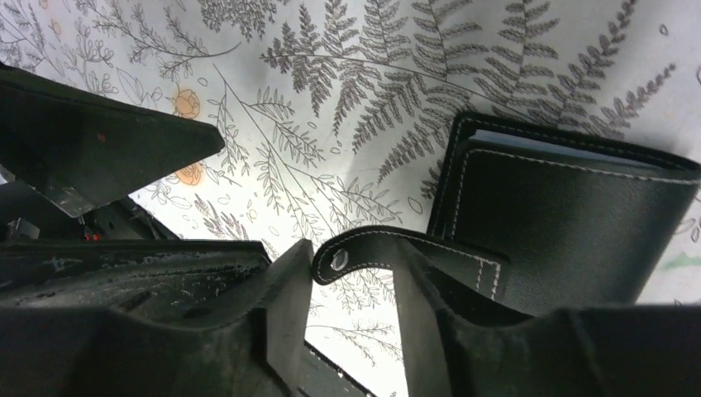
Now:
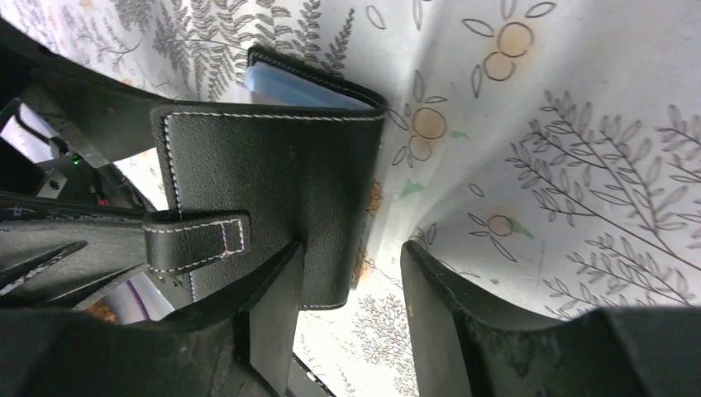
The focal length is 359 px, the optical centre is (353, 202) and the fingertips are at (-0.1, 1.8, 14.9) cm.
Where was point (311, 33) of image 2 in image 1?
[586, 82]
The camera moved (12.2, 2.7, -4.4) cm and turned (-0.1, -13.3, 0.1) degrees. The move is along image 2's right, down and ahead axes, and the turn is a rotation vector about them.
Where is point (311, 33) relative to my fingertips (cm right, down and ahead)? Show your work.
Same point in image 1: (586, 82)
Lens distortion: small
Without the rotation = (586, 82) rotated by (0.1, 13.3, -0.1) degrees = (728, 55)
Parallax in x = 728 - 311 = 417 px
Pixels from centre = 728 - 353 = 375 px
Depth = (focal length * move right - pixels from centre * move ahead) / parallax = (359 * 12.2 - 375 * (-4.4)) / 417 = (4379.8 - (-1650)) / 417 = 6029.8 / 417 = 14.5 cm
Right of the camera = (x - centre x) * depth / focal length = (311 - 353) * 14.5 / 359 = -1.7 cm
Down from the camera = (y - centre y) * depth / focal length = (33 - 202) * 14.5 / 359 = -6.8 cm
Offset = (right, down, depth) - fingertips = (-1.7, -6.8, 14.5) - (-0.1, 1.8, 14.9) = (-1.6, -8.6, -0.4) cm
If I closed now, would that point be between the fingertips? no
